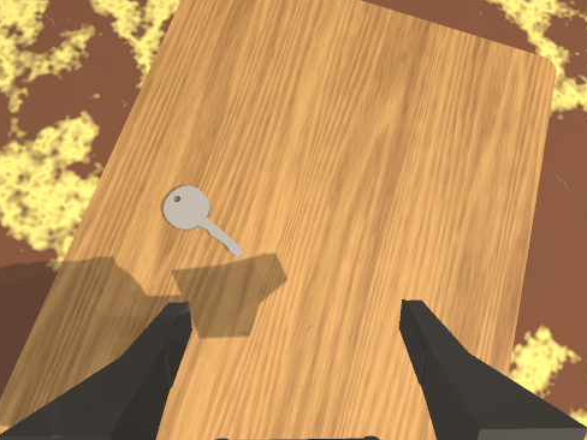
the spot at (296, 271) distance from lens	25.0 cm
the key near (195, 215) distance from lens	25.0 cm
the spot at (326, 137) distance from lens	26.9 cm
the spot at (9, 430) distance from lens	10.5 cm
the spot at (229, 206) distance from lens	25.6 cm
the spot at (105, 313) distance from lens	23.9 cm
